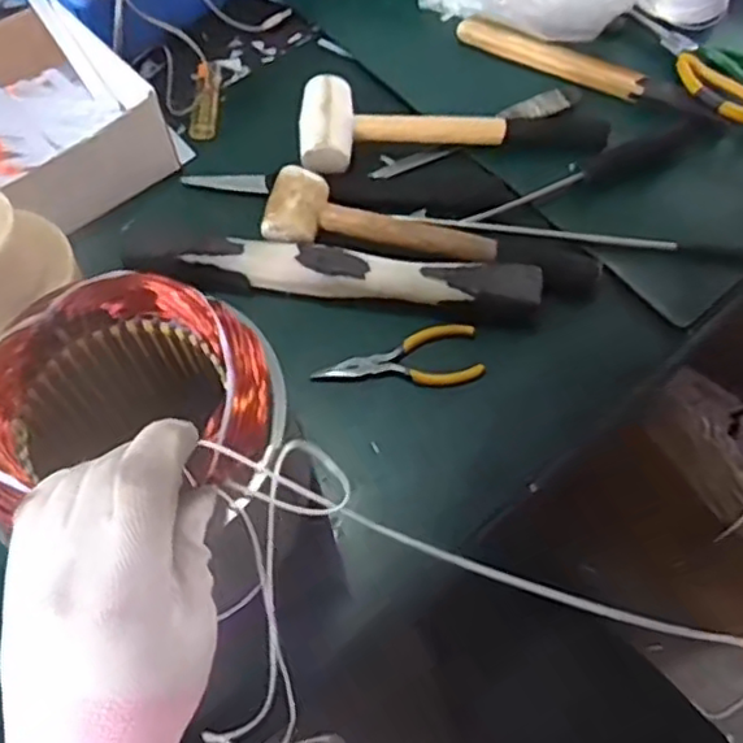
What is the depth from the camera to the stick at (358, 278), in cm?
56.7
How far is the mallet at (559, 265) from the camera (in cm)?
58.1
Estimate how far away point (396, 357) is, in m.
0.542
